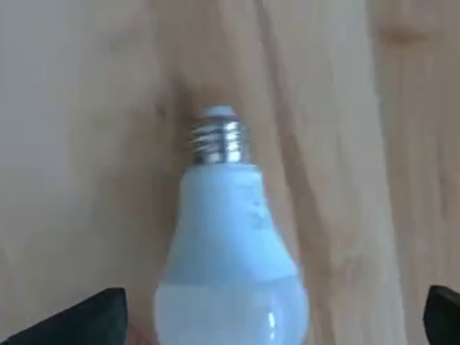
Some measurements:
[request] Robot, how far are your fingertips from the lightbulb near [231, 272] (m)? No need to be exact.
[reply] 0.04 meters
